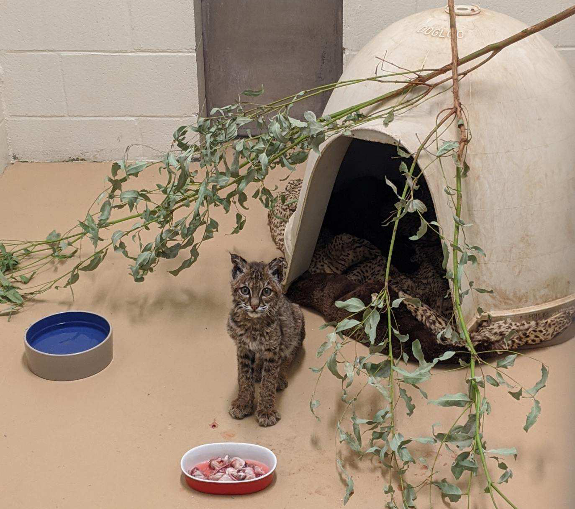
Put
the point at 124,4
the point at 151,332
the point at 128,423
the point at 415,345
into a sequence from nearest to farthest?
1. the point at 415,345
2. the point at 128,423
3. the point at 151,332
4. the point at 124,4

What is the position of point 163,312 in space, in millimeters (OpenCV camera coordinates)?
(-516, 242, 3043)

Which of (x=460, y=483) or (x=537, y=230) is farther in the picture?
(x=537, y=230)

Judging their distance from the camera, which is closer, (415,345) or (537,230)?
(415,345)

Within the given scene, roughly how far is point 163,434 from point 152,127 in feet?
7.67

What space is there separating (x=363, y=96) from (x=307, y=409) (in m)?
1.15

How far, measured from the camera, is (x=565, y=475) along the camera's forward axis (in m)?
2.25

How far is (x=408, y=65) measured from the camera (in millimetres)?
2641

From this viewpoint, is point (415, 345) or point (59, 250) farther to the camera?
point (59, 250)

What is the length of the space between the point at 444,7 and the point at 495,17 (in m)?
0.24

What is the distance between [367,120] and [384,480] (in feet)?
3.88

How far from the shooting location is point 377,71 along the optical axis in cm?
271

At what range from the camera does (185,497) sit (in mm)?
2158

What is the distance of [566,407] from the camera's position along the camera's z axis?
2498mm

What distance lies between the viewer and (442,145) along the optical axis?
248cm

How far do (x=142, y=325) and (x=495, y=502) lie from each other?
1.53 metres

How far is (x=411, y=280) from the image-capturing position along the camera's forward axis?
3.13 metres

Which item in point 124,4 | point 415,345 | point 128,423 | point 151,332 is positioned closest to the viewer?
point 415,345

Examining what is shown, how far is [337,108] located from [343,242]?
0.68 metres

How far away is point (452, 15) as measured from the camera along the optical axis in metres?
2.53

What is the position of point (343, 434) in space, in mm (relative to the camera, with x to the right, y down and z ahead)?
(165, 531, 2166)

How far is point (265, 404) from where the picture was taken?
2.46 m

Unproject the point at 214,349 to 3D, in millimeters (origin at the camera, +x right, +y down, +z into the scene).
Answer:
(-281, 367, 2844)
